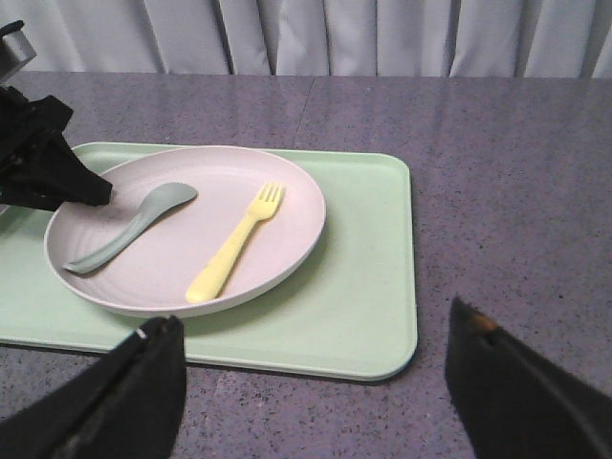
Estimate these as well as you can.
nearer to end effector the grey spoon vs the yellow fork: The yellow fork.
